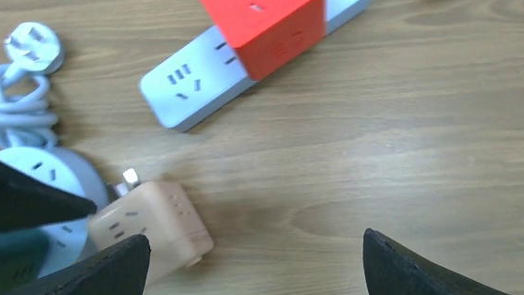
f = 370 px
> To get to the beige cube plug, must the red cube socket move right or left in the picture?
1: left
2: right
1
> With the red cube socket as the fixed target, is the beige cube plug moved down or up in the image?
1: up
2: down
1
> Up or down in the image: which way must the beige cube plug move to reach the white power strip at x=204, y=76?
1: up
2: down
1
> Is the white power strip positioned on the left of my jaws?
1: Yes
2: No
1
